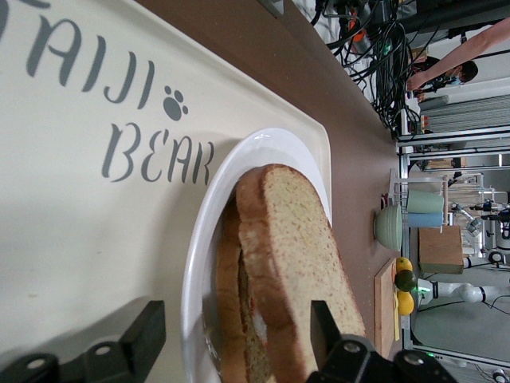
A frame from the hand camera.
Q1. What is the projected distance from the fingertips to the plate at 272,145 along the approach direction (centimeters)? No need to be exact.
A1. 7cm or so.

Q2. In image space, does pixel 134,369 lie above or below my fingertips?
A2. Pixel 134,369 appears below the fingertips in the photo.

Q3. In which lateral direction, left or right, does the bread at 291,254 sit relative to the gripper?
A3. Confirmed: right.

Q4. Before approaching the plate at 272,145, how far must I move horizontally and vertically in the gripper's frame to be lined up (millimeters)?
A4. The in-plane displacement from the gripper axis to the plate at 272,145 amounts to 21mm right and 93mm up.

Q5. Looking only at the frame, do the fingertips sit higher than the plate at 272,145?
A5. No.

